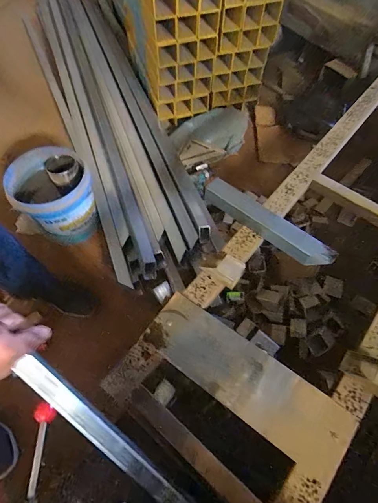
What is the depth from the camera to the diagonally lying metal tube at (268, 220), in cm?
61.7
